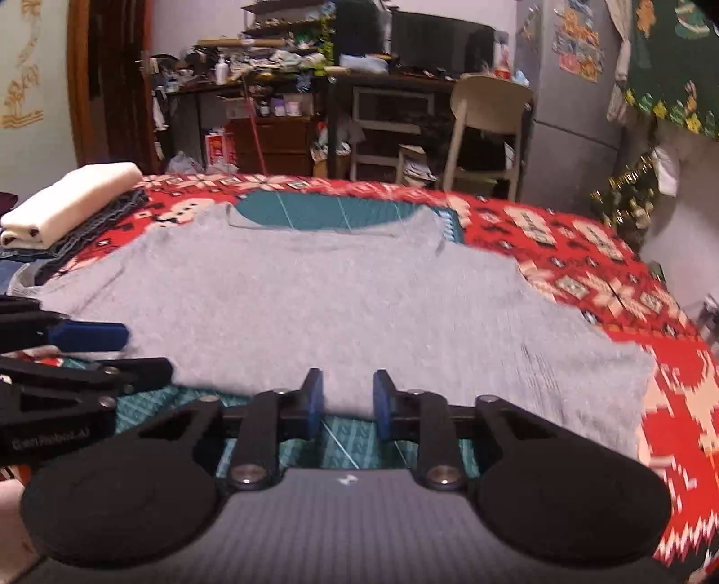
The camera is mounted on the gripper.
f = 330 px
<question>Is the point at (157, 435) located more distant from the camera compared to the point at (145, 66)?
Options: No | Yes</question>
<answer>No</answer>
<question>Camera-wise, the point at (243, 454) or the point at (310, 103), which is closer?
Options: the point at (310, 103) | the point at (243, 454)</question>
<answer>the point at (243, 454)</answer>
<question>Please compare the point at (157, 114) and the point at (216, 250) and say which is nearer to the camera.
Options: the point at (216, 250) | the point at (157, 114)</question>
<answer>the point at (216, 250)</answer>
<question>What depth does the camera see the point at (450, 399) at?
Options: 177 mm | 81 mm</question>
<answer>177 mm</answer>
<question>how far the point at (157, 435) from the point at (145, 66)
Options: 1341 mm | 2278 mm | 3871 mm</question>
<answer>2278 mm</answer>
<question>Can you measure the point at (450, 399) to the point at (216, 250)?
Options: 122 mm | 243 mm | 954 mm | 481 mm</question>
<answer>243 mm</answer>
